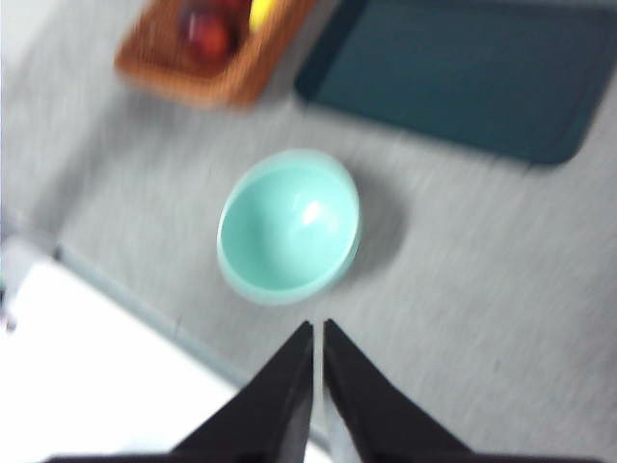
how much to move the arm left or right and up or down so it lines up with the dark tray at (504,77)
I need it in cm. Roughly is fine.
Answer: 16 centimetres right and 6 centimetres up, then it's aligned.
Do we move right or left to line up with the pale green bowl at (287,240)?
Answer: It's left for the pale green bowl at (287,240).
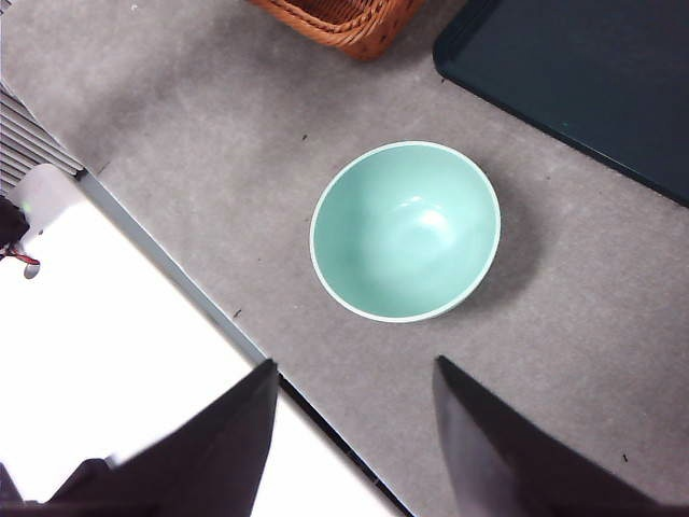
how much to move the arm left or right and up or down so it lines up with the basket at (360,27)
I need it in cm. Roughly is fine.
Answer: 0 centimetres right and 10 centimetres up, then it's aligned.
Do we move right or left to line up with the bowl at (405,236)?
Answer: It's right for the bowl at (405,236).
